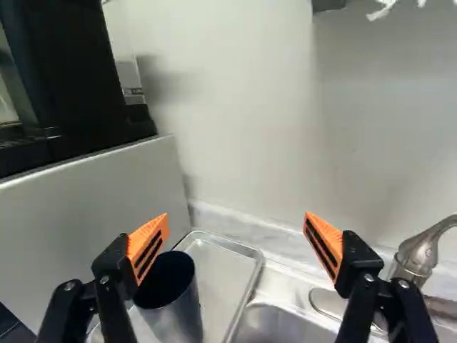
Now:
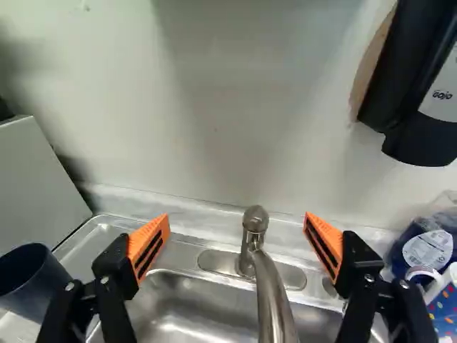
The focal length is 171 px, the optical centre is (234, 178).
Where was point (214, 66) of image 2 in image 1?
[369, 85]
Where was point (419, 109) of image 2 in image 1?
out of view
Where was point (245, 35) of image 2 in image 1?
[415, 54]
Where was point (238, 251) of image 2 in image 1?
hidden
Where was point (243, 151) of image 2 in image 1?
[382, 175]
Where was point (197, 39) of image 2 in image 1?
[355, 61]
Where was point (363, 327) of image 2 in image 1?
on the gripper
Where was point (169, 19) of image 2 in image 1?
[328, 45]
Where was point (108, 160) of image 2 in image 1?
[216, 178]
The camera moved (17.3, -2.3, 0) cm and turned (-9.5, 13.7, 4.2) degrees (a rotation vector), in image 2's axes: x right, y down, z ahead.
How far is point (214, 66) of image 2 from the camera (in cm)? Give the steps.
Same point in image 1: (369, 85)
Lens distortion: small
With the camera's turn undone = (369, 85) rotated by (9.5, -13.7, -4.2) degrees = (315, 53)
Disparity in x = 315 - 214 = 101 px
Pixels from centre = 315 - 234 = 81 px
Depth = (focal length * move right - pixels from centre * move ahead) / disparity = (171 * 17.3 - 81 * 0) / 101 = (2958.3 - 0) / 101 = 2958.3 / 101 = 29.3 cm
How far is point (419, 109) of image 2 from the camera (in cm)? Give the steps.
Same point in image 1: out of view, so can't triangulate
Estimated depth ~ 19.0 cm
